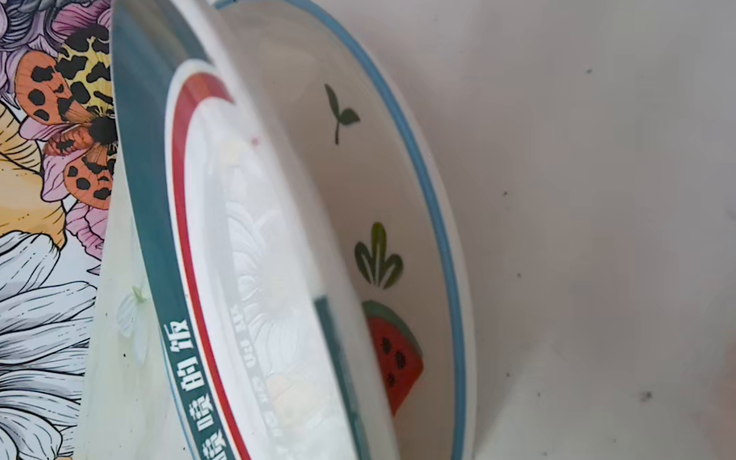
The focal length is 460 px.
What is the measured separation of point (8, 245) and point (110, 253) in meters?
0.085

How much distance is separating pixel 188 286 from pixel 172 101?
0.272 feet

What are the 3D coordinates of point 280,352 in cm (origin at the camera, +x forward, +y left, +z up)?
(16.4, 3.1, -4.2)

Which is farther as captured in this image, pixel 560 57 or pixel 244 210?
pixel 244 210

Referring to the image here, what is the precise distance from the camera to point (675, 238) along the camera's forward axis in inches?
3.96

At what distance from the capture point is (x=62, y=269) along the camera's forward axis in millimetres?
487

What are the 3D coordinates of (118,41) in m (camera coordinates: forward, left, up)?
(0.167, 0.081, 0.056)

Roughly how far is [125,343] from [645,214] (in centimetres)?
42.3

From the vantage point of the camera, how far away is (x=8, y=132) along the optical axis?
419mm

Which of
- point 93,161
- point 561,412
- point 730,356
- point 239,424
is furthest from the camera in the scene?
point 93,161

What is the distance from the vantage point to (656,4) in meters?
0.110

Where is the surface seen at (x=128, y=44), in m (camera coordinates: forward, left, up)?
(0.164, 0.076, 0.054)

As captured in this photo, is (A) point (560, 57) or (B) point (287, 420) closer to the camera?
(A) point (560, 57)

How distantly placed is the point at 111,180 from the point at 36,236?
0.081 metres

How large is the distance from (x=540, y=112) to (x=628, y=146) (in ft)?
0.087

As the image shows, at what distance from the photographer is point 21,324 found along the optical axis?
48.7 cm

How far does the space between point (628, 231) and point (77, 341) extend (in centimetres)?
58.2

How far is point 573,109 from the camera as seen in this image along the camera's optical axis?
0.122 metres

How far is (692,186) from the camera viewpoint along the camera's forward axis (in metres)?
0.099

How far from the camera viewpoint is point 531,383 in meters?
0.123

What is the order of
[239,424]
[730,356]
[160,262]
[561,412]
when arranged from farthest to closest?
[160,262]
[239,424]
[561,412]
[730,356]

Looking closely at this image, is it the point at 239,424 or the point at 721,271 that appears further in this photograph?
the point at 239,424

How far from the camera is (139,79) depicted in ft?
0.560
